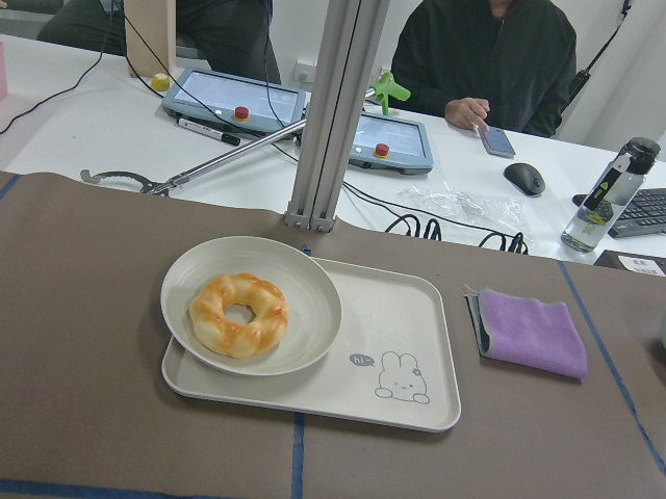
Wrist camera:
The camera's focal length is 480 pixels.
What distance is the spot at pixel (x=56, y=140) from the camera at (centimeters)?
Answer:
Its depth is about 90.2 centimeters.
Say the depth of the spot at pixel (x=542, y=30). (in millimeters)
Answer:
It's about 1411 millimeters away.
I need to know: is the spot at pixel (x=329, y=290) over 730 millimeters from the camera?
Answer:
no
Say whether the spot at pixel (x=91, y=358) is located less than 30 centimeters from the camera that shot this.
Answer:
no
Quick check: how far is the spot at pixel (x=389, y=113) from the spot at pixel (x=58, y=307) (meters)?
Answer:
The distance is about 0.972 meters.
